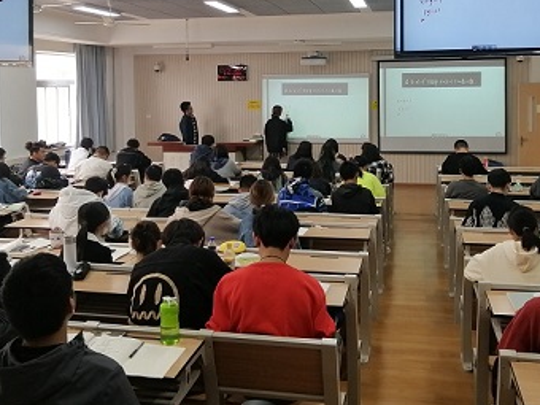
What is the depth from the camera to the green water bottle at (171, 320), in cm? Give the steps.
Edges: (169, 296), (170, 345)
Physical size parallel to the image plane ≈ 20.8 cm
Size in the image = √((170 − 169)² + (345 − 296)²) = 49 px
Focal length ≈ 620 px
Depth = focal length × physical size / size in the image = 620 × 20.8 / 49 = 263.2 cm
